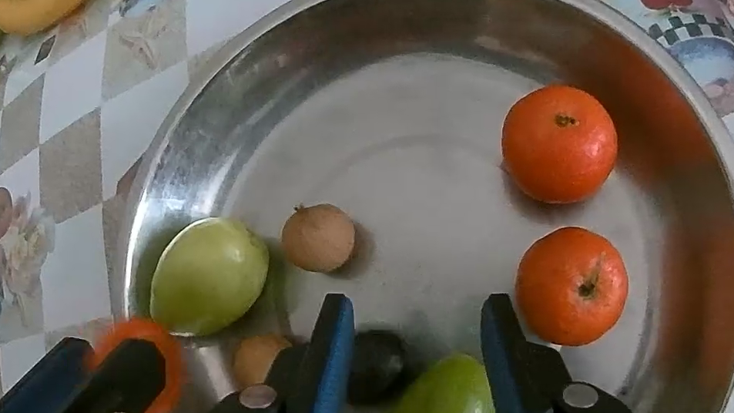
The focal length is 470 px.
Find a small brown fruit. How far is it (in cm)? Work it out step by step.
Pixel: (319, 236)
Endpoints: (318, 204), (318, 271)
Size in pixels = 271 - 204 = 67 px
True size ~ 2.4 cm
Depth = focal length * true size / size in pixels = 470 * 2.4 / 67 = 16.8 cm
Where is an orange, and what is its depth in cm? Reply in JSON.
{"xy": [571, 288], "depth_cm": 13.2}
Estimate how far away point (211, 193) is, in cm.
19.1
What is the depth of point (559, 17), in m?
0.160
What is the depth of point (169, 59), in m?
0.231
